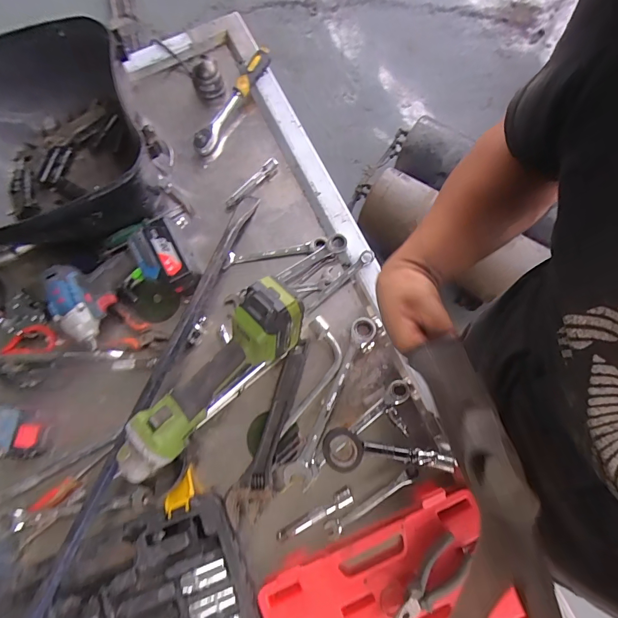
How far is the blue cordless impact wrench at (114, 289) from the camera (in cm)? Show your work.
Opposite edges: (56, 327), (194, 261)
Actual size parallel to the image plane ≈ 23.6 cm
Size in the image = sqrt((194 - 56)^2 + (327 - 261)^2) = 153 px
Focal length ≈ 390 px
Depth = focal length * actual size / size in the image = 390 * 23.6 / 153 = 60.2 cm
